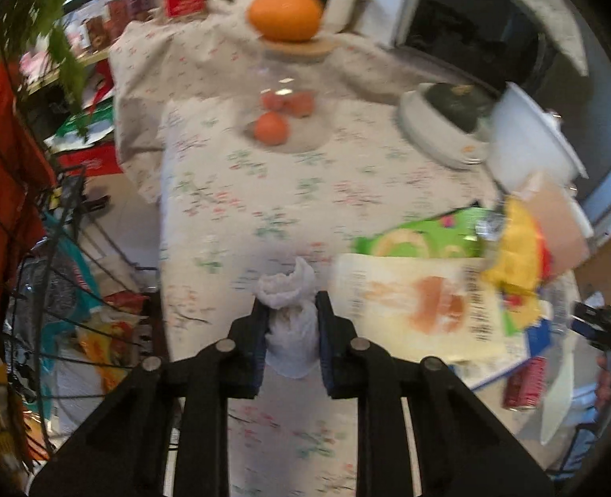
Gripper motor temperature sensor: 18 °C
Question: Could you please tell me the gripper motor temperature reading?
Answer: 18 °C

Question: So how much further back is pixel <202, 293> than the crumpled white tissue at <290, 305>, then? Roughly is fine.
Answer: 81 millimeters

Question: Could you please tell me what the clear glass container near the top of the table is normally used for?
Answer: It is normally used for storing food or other small items.

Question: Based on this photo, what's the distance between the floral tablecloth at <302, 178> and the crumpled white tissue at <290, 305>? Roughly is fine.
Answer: 184 millimeters

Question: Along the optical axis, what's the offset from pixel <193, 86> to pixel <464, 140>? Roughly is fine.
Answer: -69 millimeters

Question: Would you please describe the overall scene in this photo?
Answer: A black two-jaw gripper holds a crumpled white item above a table covered with a floral cloth. Colourful packages lie on the right side of the table, and a glass container with reddish round items stands toward the back. A dark wire rack holding assorted packages is on the left.

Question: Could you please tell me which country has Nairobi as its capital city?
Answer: Kenya

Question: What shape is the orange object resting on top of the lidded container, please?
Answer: Rounded, slightly flattened

